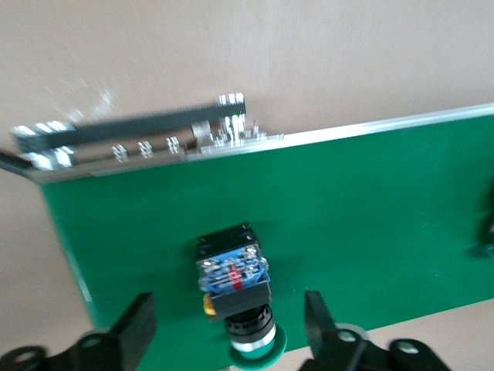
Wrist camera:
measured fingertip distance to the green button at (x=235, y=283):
1.0 centimeters
